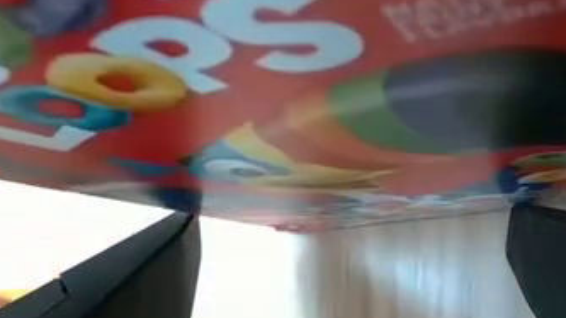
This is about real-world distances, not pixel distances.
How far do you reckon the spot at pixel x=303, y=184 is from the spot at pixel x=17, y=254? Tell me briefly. Estimated: 13.4cm.
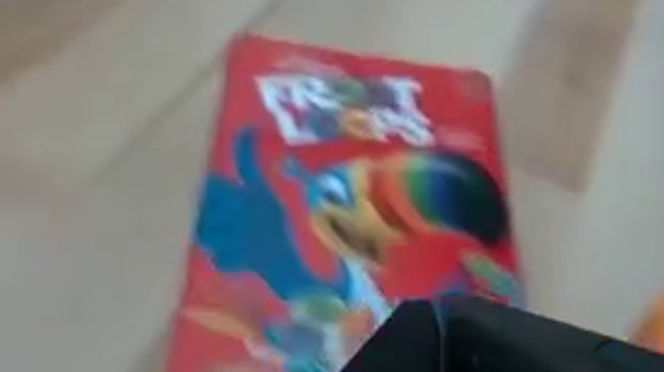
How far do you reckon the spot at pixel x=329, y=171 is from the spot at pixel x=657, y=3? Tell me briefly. Estimated: 23.8cm.
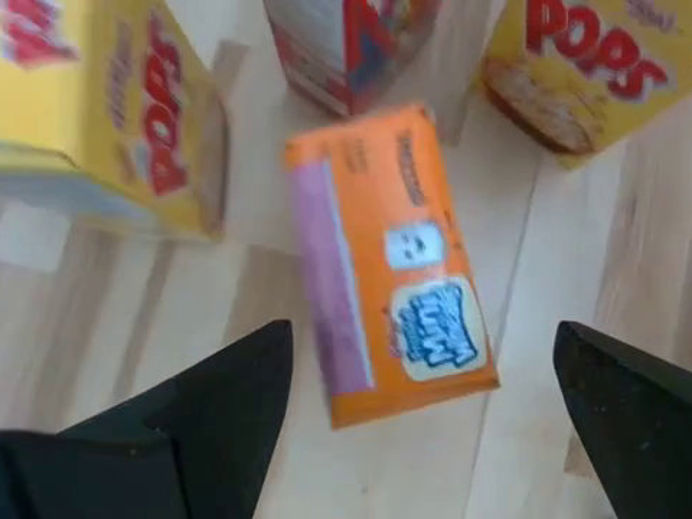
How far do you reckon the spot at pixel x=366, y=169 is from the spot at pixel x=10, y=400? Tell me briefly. Estimated: 22.1cm.
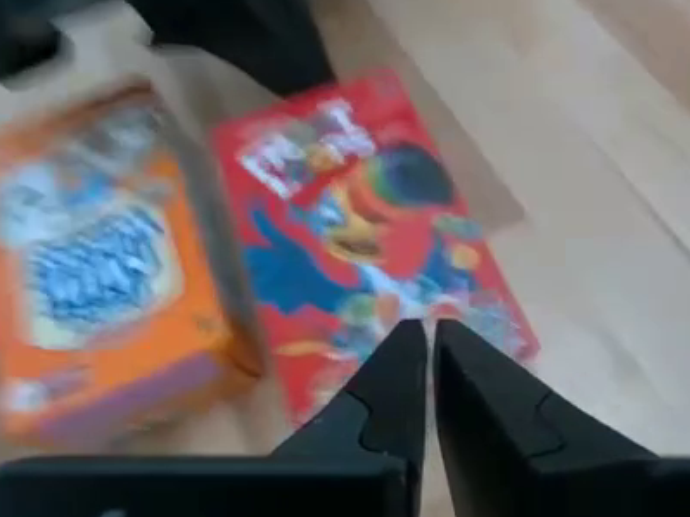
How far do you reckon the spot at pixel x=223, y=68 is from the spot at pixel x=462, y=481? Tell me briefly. Estimated: 25.0cm.
